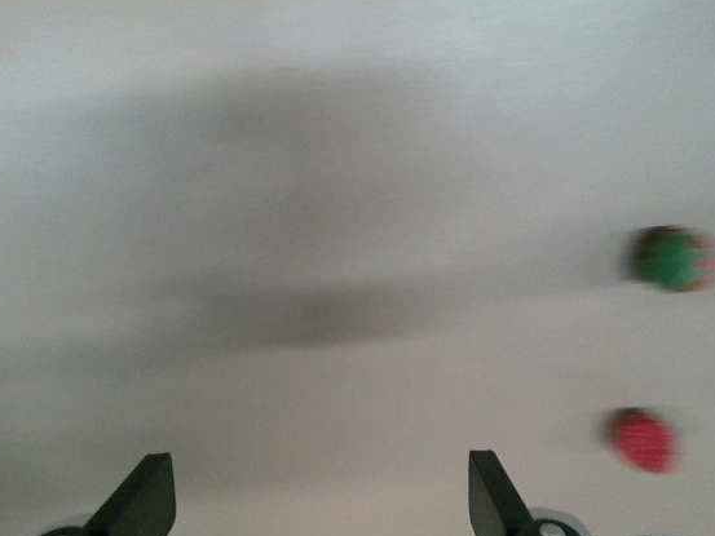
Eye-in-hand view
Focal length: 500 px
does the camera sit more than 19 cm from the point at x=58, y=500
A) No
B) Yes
B) Yes
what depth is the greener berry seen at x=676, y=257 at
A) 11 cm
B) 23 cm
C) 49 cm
B) 23 cm
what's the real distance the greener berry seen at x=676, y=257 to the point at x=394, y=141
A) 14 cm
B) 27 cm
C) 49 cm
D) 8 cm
A) 14 cm
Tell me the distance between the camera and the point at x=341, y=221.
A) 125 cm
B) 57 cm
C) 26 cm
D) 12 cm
C) 26 cm
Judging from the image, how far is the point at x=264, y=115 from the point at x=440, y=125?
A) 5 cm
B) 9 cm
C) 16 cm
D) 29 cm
B) 9 cm
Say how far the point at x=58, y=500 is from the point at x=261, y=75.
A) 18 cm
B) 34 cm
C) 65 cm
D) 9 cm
B) 34 cm
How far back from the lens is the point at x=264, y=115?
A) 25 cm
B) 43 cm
A) 25 cm
